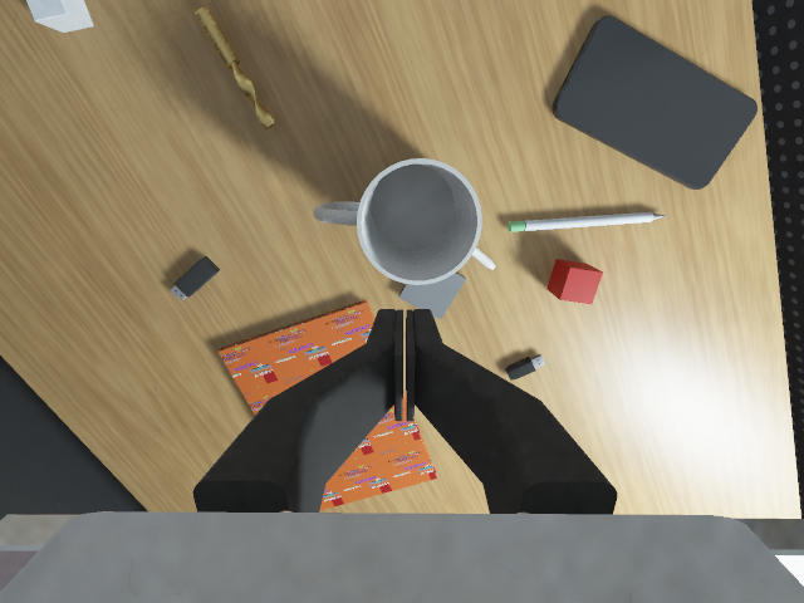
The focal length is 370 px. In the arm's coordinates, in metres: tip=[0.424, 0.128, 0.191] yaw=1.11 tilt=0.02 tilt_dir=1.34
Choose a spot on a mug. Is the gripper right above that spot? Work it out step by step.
Mug: at (413, 221)
Going straight down, the gripper lands at: (399, 233)
Gap right in the picture ~ 0.014 m
Gap up in the picture ~ 0.010 m
Picture right, in the arm's axes = (cos(yaw), sin(yaw)) = (cos(1.11), sin(1.11)) = (0.445, 0.896)
Picture up, in the arm's axes = (-sin(yaw), cos(yaw)) = (-0.896, 0.445)
Move = gap right * picture right + gap up * picture up = 0.014 * (0.445, 0.896) + 0.010 * (-0.896, 0.445) = (-0.003, 0.017) m
Goal = tip + move = (0.424, 0.128) + (-0.003, 0.017) = (0.421, 0.145) m
Length of the move = sqrt((-0.003)**2 + 0.017**2) = 0.017 m
Lined up (within 0.02 m)? 0.017 < 0.02, so yes
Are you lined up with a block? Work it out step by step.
Block: at (574, 282)
Going straight down, the gripper lands at: (399, 233)
Gap right in the picture ~ 0.157 m
Gap up in the picture ~ -0.040 m
Picture right, in the arm's axes = (cos(yaw), sin(yaw)) = (cos(1.11), sin(1.11)) = (0.445, 0.896)
Picture up, in the arm's axes = (-sin(yaw), cos(yaw)) = (-0.896, 0.445)
Move = gap right * picture right + gap up * picture up = 0.157 * (0.445, 0.896) + (-0.040) * (-0.896, 0.445) = (0.106, 0.123) m
Goal = tip + move = (0.424, 0.128) + (0.106, 0.123) = (0.530, 0.251) m
Length of the move = sqrt(0.106**2 + 0.123**2) = 0.162 m
Lined up (within 0.02 m)? 0.162 >= 0.02, so no
